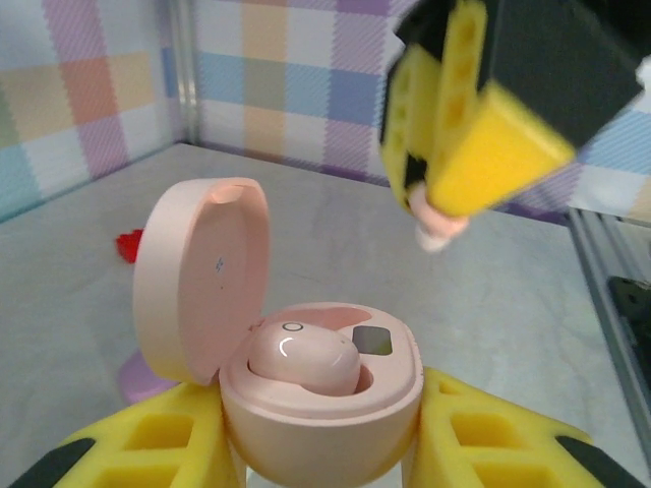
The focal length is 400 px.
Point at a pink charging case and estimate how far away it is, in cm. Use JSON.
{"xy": [201, 264], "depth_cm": 7.4}
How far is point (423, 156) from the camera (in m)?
0.14
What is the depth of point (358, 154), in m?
0.76
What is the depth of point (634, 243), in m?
0.57
